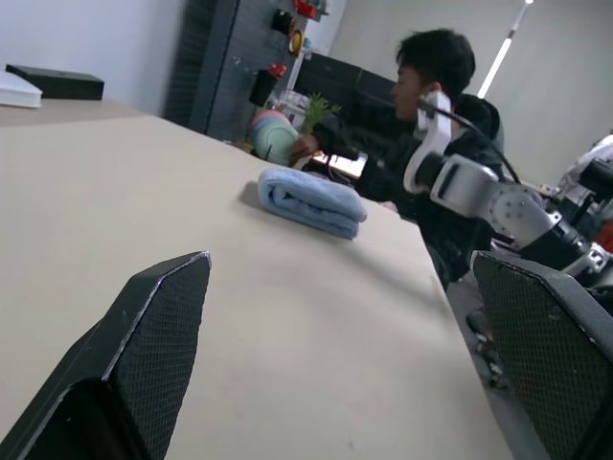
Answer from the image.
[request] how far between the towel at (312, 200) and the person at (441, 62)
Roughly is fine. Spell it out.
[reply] Sixty-one centimetres
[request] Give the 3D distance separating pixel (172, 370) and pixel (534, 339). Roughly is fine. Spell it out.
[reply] Seven centimetres
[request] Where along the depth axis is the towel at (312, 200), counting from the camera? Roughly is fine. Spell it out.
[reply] Fifty-two centimetres
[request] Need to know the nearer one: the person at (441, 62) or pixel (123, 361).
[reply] Pixel (123, 361)
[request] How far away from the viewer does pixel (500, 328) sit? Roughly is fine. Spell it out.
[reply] Nine centimetres
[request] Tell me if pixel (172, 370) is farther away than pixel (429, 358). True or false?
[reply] False
